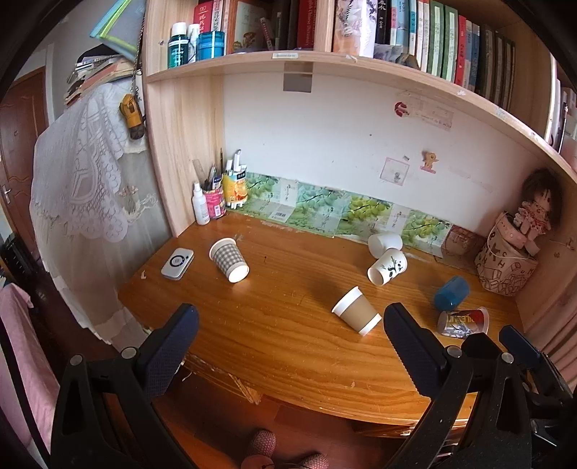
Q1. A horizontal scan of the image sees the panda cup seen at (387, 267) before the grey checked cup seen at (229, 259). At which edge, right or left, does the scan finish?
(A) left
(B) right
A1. (A) left

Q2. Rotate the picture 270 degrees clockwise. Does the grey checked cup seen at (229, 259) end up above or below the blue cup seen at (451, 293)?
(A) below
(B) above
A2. (A) below

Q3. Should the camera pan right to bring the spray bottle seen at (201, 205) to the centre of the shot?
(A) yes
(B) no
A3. (B) no

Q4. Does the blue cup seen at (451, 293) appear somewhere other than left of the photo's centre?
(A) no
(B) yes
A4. (B) yes

